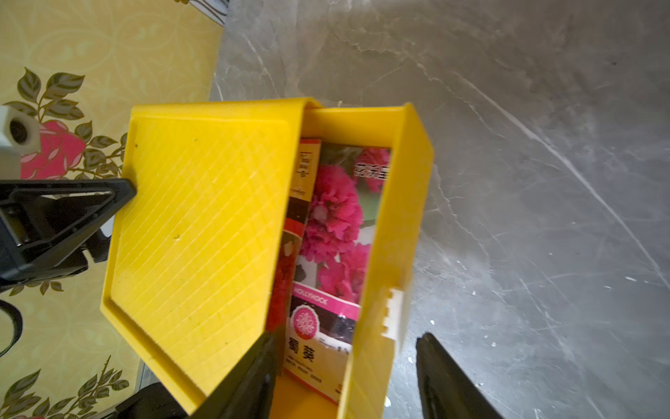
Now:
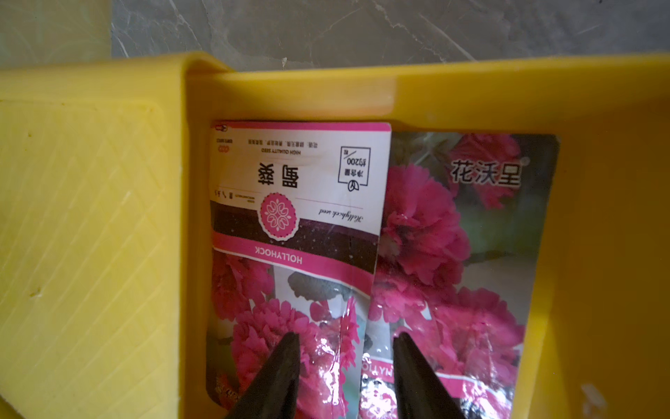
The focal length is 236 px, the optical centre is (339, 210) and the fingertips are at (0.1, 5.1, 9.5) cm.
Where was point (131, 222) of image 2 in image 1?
[253, 189]
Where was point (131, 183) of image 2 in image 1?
[257, 166]
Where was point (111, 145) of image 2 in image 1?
[249, 145]
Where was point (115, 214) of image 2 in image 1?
[243, 185]
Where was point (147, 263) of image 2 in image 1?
[259, 213]
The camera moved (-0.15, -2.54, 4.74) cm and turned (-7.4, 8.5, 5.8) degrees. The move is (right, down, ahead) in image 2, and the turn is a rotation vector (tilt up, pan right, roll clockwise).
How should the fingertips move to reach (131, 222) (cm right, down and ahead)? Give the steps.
Match in image 1: (253, 189)
Lens distortion: small
Without the rotation = (253, 189) rotated by (7.4, -8.5, -5.8) degrees = (205, 167)
Disparity in x = 205 − 131 = 74 px
Pixels from centre = 205 − 339 = -134 px
Depth = (focal length × move right − pixels from centre × move ahead) / disparity = (236 × (-0.15) − (-134) × 4.74) / 74 = (-35.4 − (-635.16)) / 74 = 599.76 / 74 = 8.1 cm
Right of the camera = (x − centre x) × depth / focal length = (131 − 339) × 8.1 / 236 = -7.1 cm
Down from the camera = (y − centre y) × depth / focal length = (222 − 210) × 8.1 / 236 = 0.4 cm
Offset = (right, down, depth) − fingertips = (-7.1, 0.4, 8.1) − (0.1, 5.1, 9.5) = (-7.2, -4.7, -1.4) cm
Between the fingers? no
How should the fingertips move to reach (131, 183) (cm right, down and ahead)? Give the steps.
Match in image 1: (257, 166)
Lens distortion: small
Without the rotation = (257, 166) rotated by (7.4, -8.5, -5.8) degrees = (206, 141)
Disparity in x = 206 − 131 = 75 px
Pixels from centre = 206 − 339 = -133 px
Depth = (focal length × move right − pixels from centre × move ahead) / disparity = (236 × (-0.15) − (-133) × 4.74) / 75 = (-35.4 − (-630.42)) / 75 = 595.02 / 75 = 7.9 cm
Right of the camera ≈ -7.1 cm
Down from the camera ≈ -0.8 cm
Offset = (right, down, depth) − fingertips = (-7.1, -0.8, 7.9) − (0.1, 5.1, 9.5) = (-7.2, -5.9, -1.6) cm
Between the fingers? no
